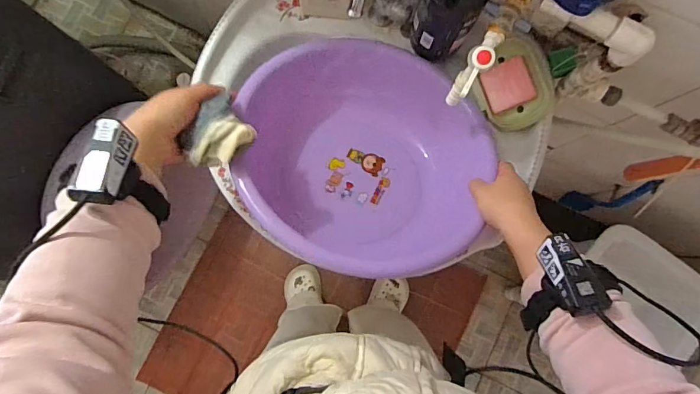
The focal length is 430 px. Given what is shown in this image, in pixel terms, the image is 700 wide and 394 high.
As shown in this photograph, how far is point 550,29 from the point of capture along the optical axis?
61.1cm

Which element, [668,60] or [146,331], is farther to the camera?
[146,331]

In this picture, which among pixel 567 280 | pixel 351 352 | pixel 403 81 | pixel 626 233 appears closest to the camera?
pixel 567 280

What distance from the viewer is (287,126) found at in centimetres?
61.6

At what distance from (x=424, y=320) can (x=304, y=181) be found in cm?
93.8

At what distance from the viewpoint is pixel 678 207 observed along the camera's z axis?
1.082 metres

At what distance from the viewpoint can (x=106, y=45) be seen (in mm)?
1331

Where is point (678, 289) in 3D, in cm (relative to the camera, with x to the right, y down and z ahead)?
(76.8, 21.6, 100.6)

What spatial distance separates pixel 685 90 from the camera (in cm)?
58.4

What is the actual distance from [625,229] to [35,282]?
1112 millimetres

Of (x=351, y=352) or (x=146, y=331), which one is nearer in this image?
(x=351, y=352)

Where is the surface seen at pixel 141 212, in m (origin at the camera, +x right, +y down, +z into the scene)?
(-0.184, 0.014, 0.380)

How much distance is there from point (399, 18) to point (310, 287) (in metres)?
0.841

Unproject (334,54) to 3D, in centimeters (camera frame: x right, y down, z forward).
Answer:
(-2.2, -20.3, 61.4)

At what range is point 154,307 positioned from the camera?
4.181ft

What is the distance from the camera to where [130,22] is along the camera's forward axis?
1305 mm

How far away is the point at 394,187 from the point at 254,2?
0.348m

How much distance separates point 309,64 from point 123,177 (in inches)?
12.98

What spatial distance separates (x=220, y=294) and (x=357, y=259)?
0.918 m

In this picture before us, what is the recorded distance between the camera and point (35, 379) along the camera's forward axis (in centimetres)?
25.7

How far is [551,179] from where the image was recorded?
1.252m

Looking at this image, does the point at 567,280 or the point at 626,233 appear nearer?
the point at 567,280

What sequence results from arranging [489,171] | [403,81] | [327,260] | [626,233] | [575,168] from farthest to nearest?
[575,168], [626,233], [403,81], [489,171], [327,260]
